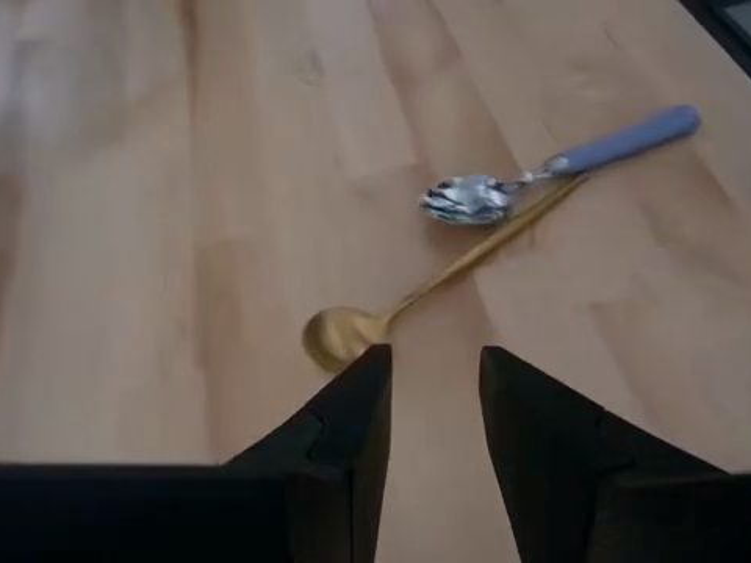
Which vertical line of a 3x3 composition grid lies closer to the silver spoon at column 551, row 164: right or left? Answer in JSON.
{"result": "right"}

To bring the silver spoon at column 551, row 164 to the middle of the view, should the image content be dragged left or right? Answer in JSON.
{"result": "left"}

